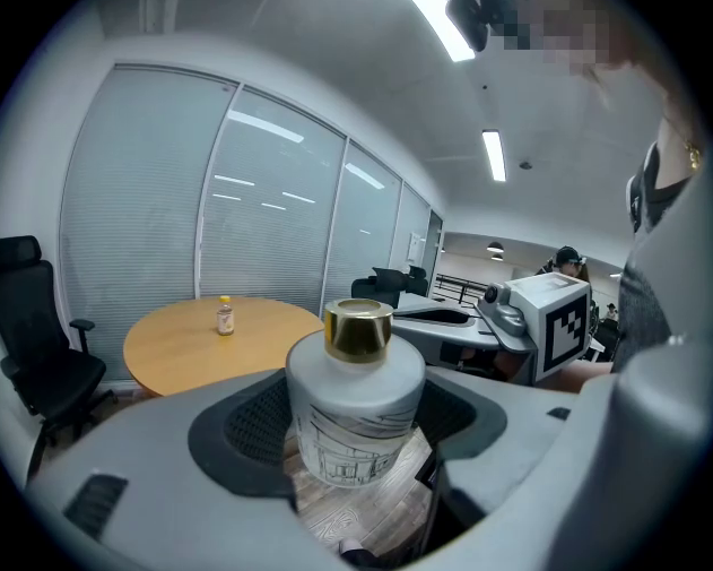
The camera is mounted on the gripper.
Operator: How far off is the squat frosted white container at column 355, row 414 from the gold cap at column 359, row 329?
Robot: 3 centimeters
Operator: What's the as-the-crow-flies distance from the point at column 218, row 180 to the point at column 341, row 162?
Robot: 111 centimeters
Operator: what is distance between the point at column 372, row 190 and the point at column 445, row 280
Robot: 379 centimeters
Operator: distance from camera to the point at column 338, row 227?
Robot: 164 centimeters
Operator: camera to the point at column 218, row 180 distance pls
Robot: 84 centimeters
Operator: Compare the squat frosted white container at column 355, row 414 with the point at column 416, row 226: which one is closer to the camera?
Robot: The squat frosted white container at column 355, row 414
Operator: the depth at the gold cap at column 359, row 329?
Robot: 6 centimeters
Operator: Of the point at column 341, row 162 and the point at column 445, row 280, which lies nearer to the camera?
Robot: The point at column 341, row 162
